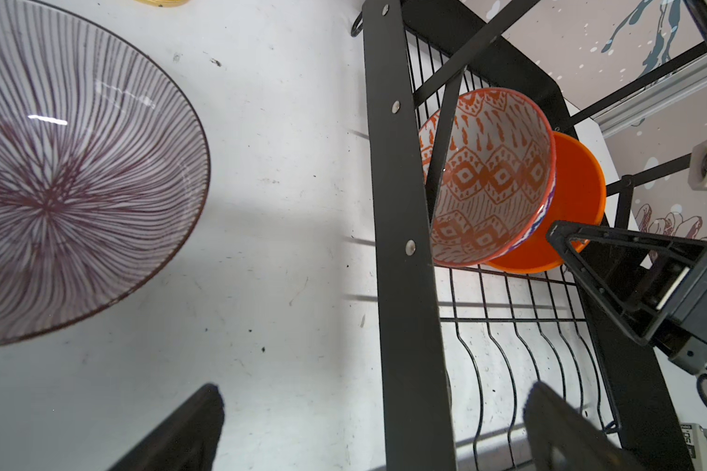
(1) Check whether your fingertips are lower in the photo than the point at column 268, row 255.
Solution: yes
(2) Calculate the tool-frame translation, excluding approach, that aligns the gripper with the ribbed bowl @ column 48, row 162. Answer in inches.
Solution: left 5.7in, up 1.8in
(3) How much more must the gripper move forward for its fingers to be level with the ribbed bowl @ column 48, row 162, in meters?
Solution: about 0.078m
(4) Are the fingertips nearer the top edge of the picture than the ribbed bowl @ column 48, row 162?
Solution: no
